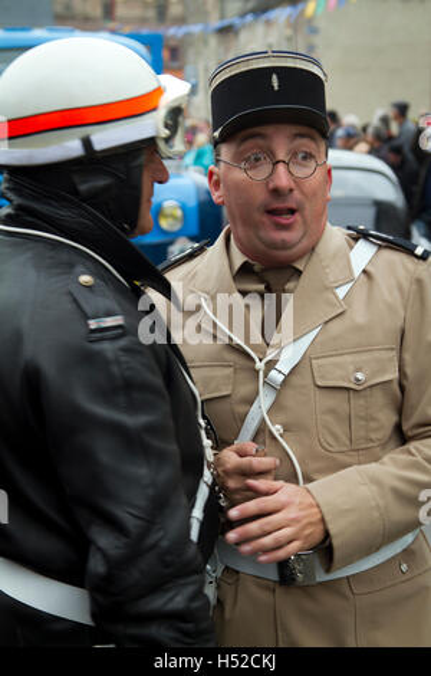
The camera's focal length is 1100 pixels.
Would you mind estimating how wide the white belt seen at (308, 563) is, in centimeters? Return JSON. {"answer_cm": 4.1}
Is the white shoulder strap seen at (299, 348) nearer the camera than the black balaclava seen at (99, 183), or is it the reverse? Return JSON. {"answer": "black balaclava"}
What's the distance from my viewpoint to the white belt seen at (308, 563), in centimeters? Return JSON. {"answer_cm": 142.4}
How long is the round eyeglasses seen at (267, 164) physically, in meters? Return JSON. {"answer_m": 0.147}
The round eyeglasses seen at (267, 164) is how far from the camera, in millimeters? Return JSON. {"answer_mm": 1501}
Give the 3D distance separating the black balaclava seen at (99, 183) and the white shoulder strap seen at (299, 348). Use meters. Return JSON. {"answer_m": 0.381}
